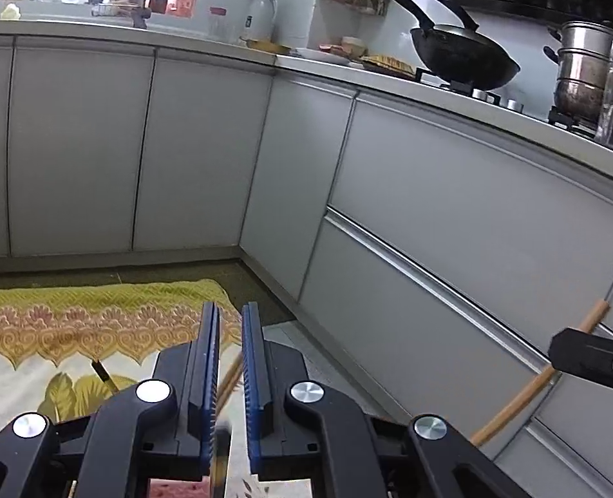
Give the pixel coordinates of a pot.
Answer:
(581,80)

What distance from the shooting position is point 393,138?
0.871 m

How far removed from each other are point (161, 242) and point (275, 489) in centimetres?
100.7

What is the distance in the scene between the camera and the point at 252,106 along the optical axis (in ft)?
3.947

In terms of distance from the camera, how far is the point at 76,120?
89.4 centimetres

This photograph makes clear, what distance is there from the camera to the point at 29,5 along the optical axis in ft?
3.288

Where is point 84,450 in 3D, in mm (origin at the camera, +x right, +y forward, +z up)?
(-41, 61, -40)

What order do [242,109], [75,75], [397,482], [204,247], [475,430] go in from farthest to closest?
[204,247] > [242,109] > [75,75] > [475,430] > [397,482]

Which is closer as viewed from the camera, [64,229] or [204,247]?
[64,229]

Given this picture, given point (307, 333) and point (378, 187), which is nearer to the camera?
point (378, 187)

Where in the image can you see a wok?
[465,58]

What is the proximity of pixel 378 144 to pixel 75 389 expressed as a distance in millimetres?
793

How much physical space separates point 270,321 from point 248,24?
1211 mm

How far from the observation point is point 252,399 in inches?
3.15

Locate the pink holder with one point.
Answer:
(168, 496)

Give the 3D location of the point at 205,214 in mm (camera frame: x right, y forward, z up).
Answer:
(-339, 1302, 114)

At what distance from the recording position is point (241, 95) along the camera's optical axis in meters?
1.160

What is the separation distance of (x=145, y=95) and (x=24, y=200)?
0.463 metres

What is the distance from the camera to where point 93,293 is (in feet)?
1.939

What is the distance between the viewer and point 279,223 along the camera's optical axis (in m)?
1.242
